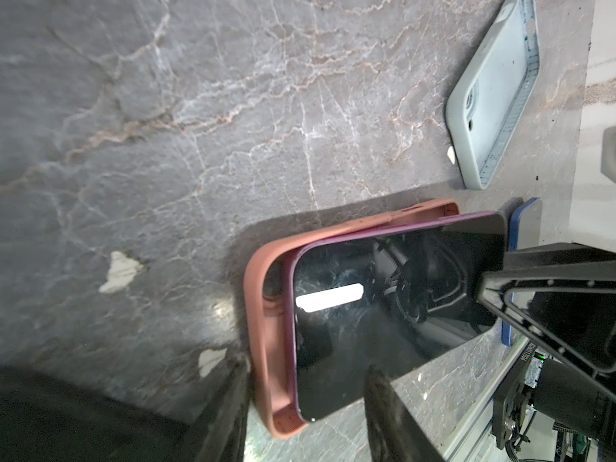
(1) What is the depth value of the spot at pixel (573, 102)? No need to be exact.
Solution: 37 cm or so.
(2) Please tell me the depth of the spot at pixel (260, 44) as seen from the camera. No need to be exact.
Solution: 9 cm.
(3) Which lies at a shorter distance from the camera: the spot at pixel (403, 165) or the spot at pixel (239, 404)?
Solution: The spot at pixel (239, 404) is in front.
(4) How far is the spot at pixel (364, 215) from where the picture was taken? No need to be exact.
Solution: Its depth is about 13 cm.
(5) In three-dimensional space, how far apart are the spot at pixel (46, 429) and the spot at pixel (304, 119)? No need to be exact.
Solution: About 11 cm apart.
(6) Guess how far the spot at pixel (46, 429) is from the lens. No need to be exact.
Solution: It's about 6 cm away.
(7) Report the depth value at the spot at pixel (304, 119). No need to be exact.
Solution: I'd say 10 cm.
(8) Can you measure the spot at pixel (364, 215) to the spot at pixel (573, 102)? No need to be exact.
Solution: roughly 45 cm
